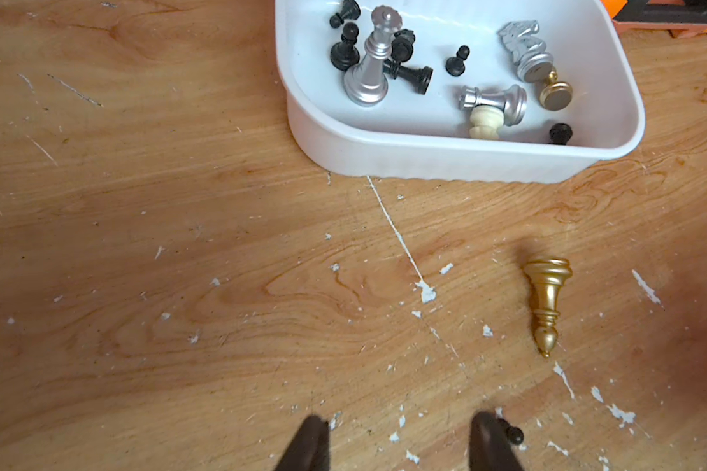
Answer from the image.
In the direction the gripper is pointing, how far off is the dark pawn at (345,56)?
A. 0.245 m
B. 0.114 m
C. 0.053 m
A. 0.245 m

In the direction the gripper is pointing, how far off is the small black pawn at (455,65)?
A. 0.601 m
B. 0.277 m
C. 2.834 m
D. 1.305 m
B. 0.277 m

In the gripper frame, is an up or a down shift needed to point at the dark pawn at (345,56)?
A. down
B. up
B. up

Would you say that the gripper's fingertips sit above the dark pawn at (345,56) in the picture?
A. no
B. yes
A. no

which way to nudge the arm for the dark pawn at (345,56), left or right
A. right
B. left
B. left

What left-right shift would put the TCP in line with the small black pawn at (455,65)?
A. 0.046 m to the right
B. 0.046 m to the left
A. 0.046 m to the right

